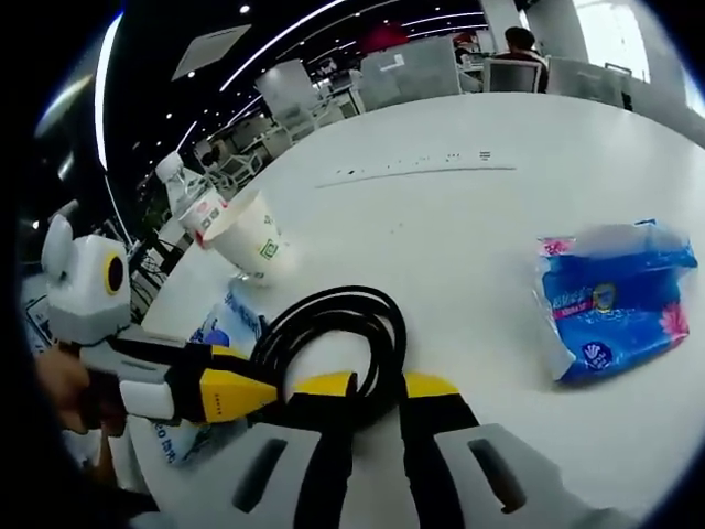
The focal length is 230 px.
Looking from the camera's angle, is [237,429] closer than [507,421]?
No

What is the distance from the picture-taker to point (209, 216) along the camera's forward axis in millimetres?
199

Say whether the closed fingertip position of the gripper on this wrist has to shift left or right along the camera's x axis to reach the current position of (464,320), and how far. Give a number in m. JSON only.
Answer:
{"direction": "right", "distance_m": 0.046}

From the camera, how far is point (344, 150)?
1.565ft

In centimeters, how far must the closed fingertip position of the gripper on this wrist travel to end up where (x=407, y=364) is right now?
1.0

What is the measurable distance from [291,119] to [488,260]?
359.8 cm

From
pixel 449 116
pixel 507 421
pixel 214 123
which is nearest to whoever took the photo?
pixel 507 421

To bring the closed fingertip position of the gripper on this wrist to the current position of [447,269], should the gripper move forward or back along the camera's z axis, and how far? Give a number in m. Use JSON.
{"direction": "forward", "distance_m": 0.040}

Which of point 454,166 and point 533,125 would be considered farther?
point 533,125

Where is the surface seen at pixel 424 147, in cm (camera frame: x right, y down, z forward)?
(8.3, -20.0, 33.8)

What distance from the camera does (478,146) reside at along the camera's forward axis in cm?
28.7

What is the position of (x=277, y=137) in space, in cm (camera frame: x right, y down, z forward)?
(-163.7, -223.4, 323.6)

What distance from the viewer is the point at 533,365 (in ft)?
0.33

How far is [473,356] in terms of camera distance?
0.394 feet

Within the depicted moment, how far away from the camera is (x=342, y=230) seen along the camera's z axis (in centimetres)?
25.2

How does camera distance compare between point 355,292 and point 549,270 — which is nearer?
point 549,270

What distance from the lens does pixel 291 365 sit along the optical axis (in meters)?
0.16

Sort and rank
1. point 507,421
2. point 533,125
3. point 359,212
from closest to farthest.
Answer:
point 507,421 < point 359,212 < point 533,125

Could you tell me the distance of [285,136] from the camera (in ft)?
10.37

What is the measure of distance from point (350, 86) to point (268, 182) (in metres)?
3.68

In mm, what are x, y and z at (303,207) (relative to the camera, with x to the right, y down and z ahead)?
(-107, -94, 336)

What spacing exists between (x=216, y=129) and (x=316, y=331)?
591.9 centimetres

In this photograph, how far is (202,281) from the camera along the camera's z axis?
327 millimetres

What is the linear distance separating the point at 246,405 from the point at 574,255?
193 millimetres

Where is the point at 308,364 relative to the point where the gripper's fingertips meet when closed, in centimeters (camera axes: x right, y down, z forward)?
(-5.8, 1.3, 2.7)

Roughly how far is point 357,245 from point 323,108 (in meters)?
3.75

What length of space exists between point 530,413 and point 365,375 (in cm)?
10.2
